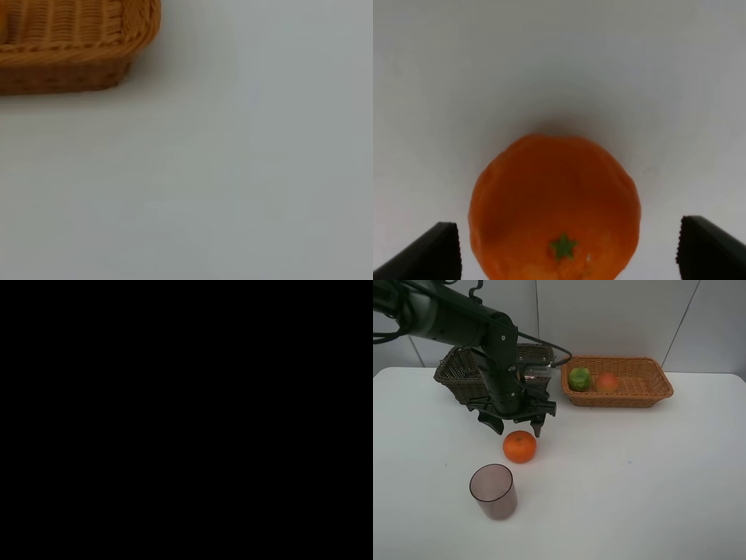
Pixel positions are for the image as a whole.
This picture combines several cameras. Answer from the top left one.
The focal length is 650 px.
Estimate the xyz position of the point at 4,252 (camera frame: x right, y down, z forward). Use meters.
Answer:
(-0.123, 0.076, 0.435)

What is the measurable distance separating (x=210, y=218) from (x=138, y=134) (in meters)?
0.098

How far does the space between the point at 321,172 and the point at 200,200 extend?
91mm

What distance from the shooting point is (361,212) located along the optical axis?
454 millimetres

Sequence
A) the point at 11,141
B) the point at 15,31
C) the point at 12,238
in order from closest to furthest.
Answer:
the point at 12,238 < the point at 11,141 < the point at 15,31

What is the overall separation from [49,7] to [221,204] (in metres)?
0.276

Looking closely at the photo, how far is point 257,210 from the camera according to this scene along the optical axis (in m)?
0.456

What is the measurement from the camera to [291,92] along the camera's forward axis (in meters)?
0.536

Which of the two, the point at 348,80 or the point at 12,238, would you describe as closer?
the point at 12,238

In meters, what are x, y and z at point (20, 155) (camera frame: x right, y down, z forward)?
(-0.127, 0.012, 0.494)

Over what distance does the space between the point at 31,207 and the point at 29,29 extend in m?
0.200

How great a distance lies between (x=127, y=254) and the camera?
433 mm

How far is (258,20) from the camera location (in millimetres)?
601

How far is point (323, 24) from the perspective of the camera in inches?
23.41

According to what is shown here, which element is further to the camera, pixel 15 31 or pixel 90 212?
pixel 15 31

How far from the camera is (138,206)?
46.0 centimetres

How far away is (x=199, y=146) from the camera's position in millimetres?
497
